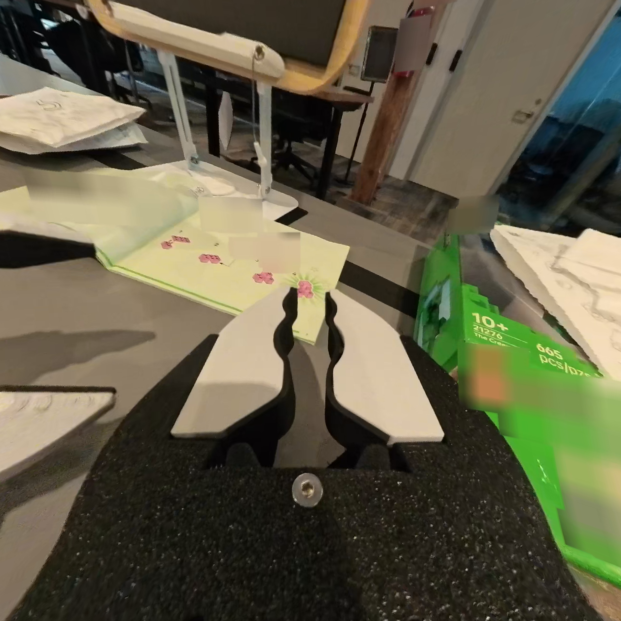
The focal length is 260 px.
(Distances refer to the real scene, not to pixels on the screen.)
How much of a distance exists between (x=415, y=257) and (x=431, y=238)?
78.76 inches

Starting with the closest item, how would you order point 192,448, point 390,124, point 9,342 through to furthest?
1. point 192,448
2. point 9,342
3. point 390,124

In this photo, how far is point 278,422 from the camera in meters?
0.07

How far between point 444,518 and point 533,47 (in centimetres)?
379.0

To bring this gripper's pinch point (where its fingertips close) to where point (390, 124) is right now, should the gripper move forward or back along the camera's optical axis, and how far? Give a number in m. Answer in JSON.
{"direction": "forward", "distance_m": 1.806}

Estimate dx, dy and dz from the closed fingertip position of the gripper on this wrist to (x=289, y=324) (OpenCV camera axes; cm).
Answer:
(-0.8, 1.5, -4.0)

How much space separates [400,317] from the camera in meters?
0.27

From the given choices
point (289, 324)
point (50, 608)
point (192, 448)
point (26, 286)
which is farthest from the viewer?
point (26, 286)

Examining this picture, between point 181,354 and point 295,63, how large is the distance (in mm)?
282

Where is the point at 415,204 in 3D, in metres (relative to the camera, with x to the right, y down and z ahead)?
(1.084, -1.094, 2.683)

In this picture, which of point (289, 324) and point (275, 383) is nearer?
point (275, 383)

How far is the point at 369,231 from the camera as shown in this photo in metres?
0.41

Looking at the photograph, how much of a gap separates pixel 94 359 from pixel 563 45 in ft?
12.57

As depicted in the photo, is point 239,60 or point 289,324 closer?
point 289,324

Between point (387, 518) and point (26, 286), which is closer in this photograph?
point (387, 518)

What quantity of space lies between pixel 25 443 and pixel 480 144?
3.81 meters

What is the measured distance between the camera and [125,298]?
0.710ft

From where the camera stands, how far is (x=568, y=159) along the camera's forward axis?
104.26 inches

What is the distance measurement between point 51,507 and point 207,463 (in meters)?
0.13

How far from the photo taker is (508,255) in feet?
0.72

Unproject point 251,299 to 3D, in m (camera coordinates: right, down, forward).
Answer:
(-0.055, -0.011, 0.243)

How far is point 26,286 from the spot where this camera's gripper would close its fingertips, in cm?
23.4

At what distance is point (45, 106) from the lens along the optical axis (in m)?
0.36

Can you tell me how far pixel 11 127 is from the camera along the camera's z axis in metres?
0.32

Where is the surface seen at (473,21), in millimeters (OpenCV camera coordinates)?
(1465, -2589, 2334)

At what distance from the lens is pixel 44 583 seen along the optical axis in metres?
0.04

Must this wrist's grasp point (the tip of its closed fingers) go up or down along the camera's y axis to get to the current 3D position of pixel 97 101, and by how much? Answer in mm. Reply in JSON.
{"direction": "up", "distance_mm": 324}
